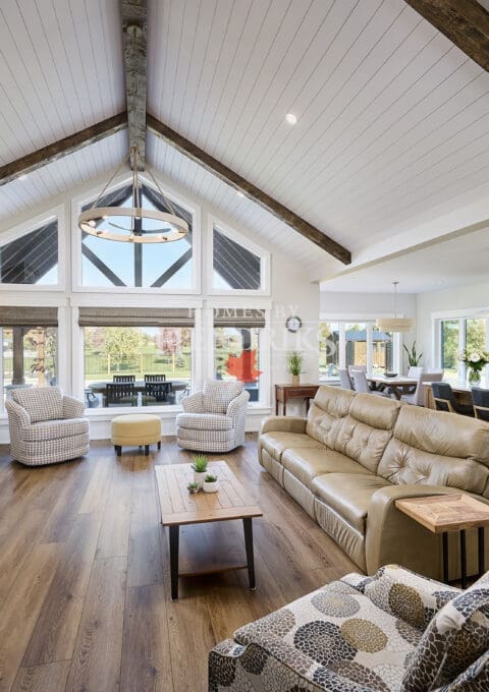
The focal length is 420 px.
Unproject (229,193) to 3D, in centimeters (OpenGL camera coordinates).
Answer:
(-22, 224, -620)

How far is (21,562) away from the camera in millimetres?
2908

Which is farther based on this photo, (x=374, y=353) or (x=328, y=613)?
(x=374, y=353)

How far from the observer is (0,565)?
2.87 metres

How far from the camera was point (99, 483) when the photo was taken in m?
4.49

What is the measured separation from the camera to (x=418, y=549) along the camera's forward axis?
8.42 feet

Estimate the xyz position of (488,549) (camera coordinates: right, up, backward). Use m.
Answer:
(1.56, -1.30, -2.69)

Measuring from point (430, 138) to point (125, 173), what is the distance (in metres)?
4.78

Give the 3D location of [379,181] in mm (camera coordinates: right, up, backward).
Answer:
(1331, 1623, -4164)

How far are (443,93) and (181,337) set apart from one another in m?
4.94

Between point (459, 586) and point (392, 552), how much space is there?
535 mm

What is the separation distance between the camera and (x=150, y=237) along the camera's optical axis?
4500mm

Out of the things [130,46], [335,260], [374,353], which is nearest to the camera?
[130,46]

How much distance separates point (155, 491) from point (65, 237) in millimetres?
4152

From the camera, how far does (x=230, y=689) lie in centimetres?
141

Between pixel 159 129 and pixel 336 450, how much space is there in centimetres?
434

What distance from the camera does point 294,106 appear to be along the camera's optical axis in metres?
3.83

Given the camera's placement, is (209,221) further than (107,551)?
Yes

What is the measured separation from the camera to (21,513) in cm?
373

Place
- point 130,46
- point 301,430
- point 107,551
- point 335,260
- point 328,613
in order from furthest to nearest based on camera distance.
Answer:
point 335,260 > point 301,430 > point 130,46 > point 107,551 > point 328,613

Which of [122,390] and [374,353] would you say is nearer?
[122,390]

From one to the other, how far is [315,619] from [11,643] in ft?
5.34

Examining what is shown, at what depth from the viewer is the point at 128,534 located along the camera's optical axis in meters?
3.32
